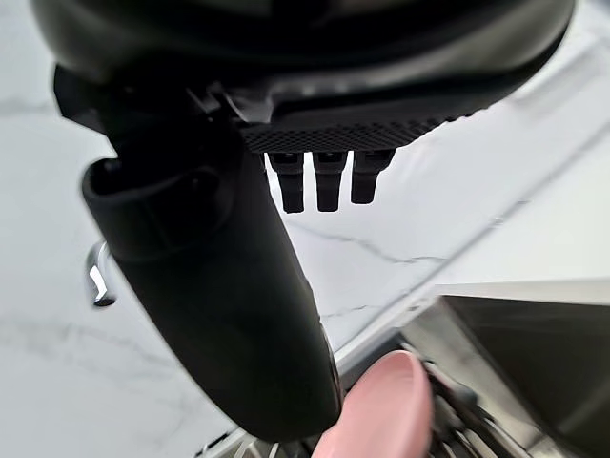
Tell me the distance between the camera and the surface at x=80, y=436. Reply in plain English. Somewhere near 19.9 inches.
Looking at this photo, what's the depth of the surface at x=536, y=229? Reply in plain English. I'd estimate 16.0 inches.
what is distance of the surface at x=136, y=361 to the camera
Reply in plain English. Roughly 20.3 inches from the viewpoint.
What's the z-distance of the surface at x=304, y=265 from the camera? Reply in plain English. 20.7 inches.
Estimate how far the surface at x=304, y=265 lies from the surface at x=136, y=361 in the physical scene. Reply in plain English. Somewhere around 13.5 inches.
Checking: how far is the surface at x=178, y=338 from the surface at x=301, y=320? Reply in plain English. Around 1.1 inches, point to point.
